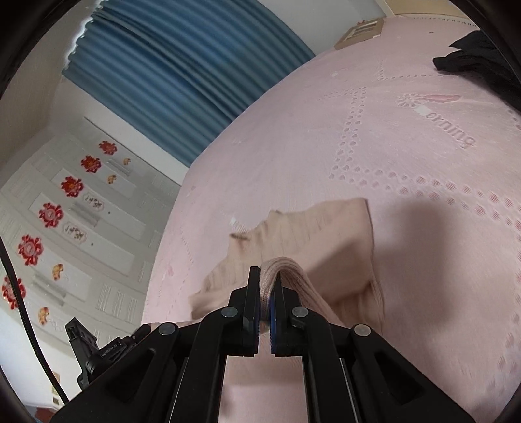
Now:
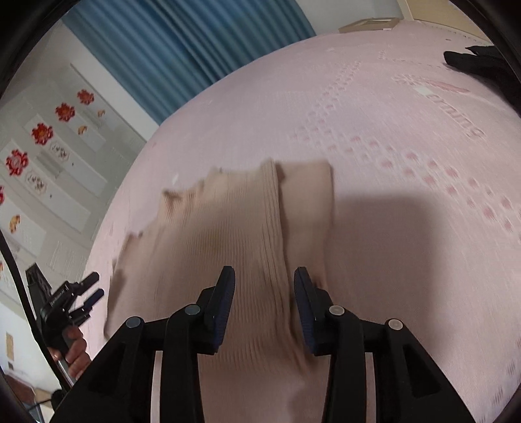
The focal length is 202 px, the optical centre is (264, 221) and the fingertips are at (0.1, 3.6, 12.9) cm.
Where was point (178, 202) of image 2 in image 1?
[247, 242]
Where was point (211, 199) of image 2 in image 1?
[277, 237]
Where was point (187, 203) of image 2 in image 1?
[256, 242]
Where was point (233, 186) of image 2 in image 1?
[295, 224]
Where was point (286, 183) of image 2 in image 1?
[335, 217]
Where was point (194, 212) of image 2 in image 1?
[264, 249]
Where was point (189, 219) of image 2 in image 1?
[263, 255]
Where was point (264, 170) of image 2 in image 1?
[318, 209]
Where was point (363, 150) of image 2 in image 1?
[386, 182]
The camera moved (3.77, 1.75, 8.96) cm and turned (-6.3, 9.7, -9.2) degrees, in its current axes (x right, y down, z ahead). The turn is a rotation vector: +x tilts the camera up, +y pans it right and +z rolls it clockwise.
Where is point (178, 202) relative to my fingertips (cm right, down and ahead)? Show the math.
Same point in image 1: (247, 242)
Lens distortion: too large to triangulate
Estimated depth ≈ 33.1 cm
Right of the camera ≈ -15.1 cm
Down from the camera ≈ -3.4 cm
Offset = (right, down, depth) − fingertips = (-15.1, -3.4, 33.1) − (0.1, 3.6, 12.9) = (-15.2, -7.0, 20.2) cm
If I closed now, would that point be between the fingertips? no
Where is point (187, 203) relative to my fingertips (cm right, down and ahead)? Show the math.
Same point in image 1: (256, 242)
Lens distortion: too large to triangulate
Estimated depth ≈ 31.7 cm
Right of the camera ≈ -12.8 cm
Down from the camera ≈ -3.1 cm
Offset = (right, down, depth) − fingertips = (-12.8, -3.1, 31.7) − (0.1, 3.6, 12.9) = (-12.9, -6.7, 18.8) cm
If I closed now, would that point be between the fingertips? no
